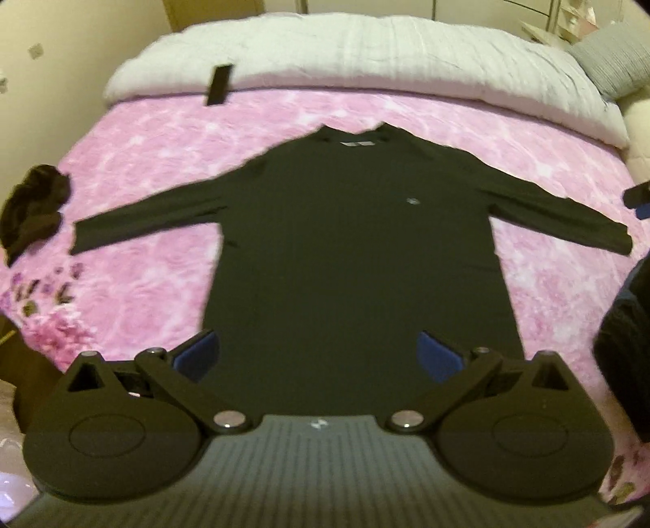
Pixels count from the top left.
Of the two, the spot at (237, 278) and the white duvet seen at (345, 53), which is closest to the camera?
The spot at (237, 278)
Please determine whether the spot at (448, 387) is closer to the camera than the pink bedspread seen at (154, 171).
Yep
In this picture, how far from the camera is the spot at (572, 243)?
About 0.486 metres
